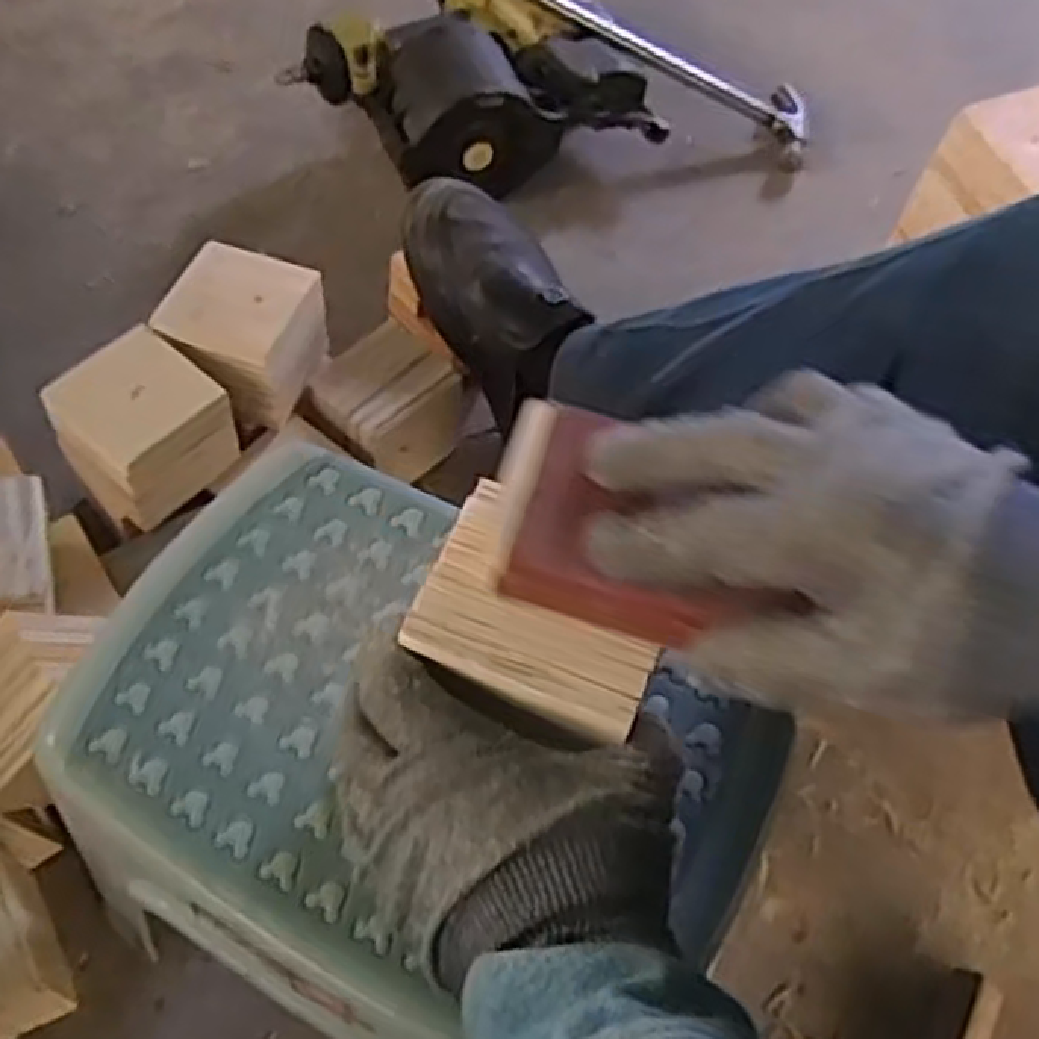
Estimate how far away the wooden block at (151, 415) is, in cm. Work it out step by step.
Opposite edges: (91, 354), (198, 495)
Real size ≈ 12.9 cm
Apparent size = √((198 - 91)² + (495 - 354)²) = 177 px
Focal length ≈ 1110 px
Distance = focal length · real size / apparent size = 1110 · 12.9 / 177 = 80.9 cm
